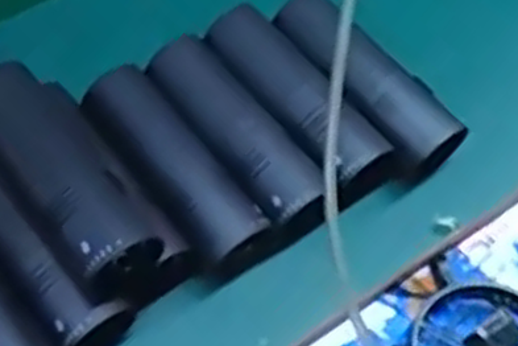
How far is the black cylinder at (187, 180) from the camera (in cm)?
63.4
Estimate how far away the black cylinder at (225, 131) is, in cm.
65.2
